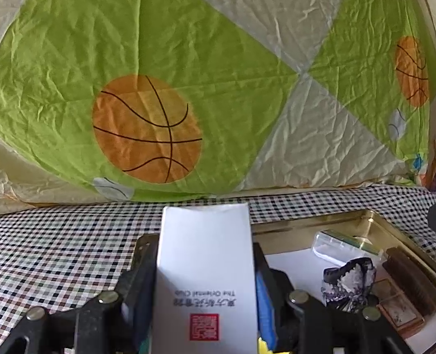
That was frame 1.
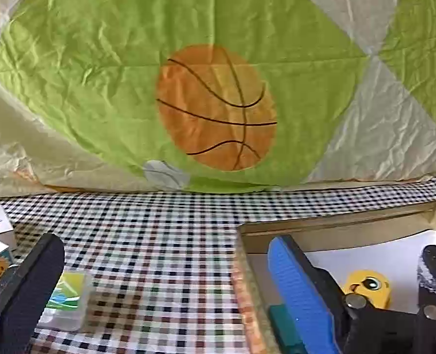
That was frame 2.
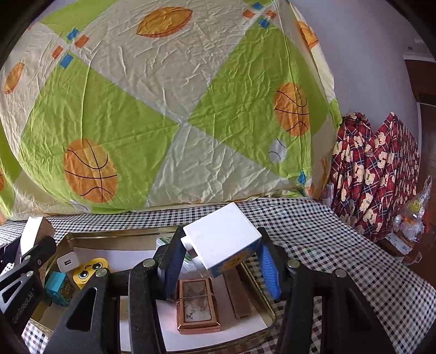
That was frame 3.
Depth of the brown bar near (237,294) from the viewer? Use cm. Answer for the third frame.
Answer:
15.3 centimetres
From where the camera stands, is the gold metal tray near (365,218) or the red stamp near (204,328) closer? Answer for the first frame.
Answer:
The red stamp
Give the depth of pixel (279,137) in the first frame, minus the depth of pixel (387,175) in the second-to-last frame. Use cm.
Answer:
-7.7 centimetres
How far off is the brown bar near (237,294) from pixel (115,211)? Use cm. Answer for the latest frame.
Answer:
36.8 centimetres
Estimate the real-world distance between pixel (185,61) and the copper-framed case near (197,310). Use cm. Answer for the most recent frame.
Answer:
44.9 centimetres
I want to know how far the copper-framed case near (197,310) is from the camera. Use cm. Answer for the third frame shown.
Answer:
13.7 centimetres
